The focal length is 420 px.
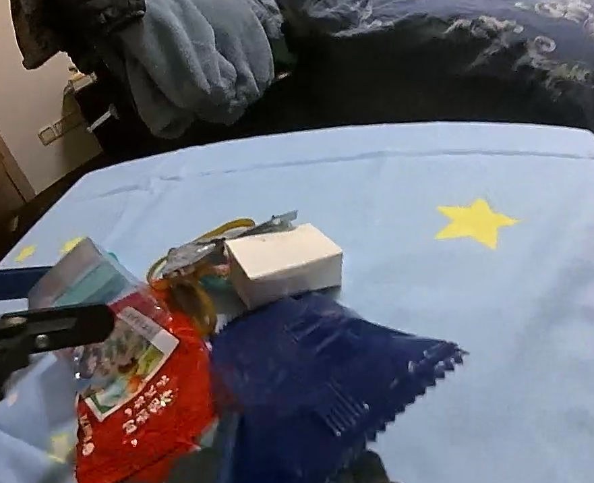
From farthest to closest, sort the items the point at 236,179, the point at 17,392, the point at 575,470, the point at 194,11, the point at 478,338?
the point at 194,11
the point at 236,179
the point at 17,392
the point at 478,338
the point at 575,470

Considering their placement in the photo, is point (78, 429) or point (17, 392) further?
point (17, 392)

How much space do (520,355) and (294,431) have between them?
0.369 ft

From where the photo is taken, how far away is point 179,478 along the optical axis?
78mm

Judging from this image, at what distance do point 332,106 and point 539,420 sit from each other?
81.6 cm

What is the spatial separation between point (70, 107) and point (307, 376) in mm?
2243

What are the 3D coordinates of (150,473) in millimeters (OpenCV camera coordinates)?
(-61, 93, 143)

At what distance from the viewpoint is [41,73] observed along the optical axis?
171.4 cm

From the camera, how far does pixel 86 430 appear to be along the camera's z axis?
0.164 m

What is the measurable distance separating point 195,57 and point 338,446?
2.359 feet

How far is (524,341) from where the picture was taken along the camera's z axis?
0.157 m

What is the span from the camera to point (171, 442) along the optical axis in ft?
0.493

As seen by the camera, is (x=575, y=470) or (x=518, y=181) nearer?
(x=575, y=470)

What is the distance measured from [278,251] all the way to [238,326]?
0.042 metres

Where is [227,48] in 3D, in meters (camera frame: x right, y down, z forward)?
(-0.125, -0.369, 0.720)

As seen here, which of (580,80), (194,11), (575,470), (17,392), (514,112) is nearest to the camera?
(575,470)

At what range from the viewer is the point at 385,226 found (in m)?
0.242

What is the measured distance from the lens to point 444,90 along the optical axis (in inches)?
23.27

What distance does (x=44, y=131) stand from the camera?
184.6 cm

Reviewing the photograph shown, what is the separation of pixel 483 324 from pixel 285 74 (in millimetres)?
807

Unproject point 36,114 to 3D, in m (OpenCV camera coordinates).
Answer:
(-1.324, -0.723, 1.787)

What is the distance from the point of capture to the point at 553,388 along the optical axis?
13.6cm

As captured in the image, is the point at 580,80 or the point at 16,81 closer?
the point at 580,80
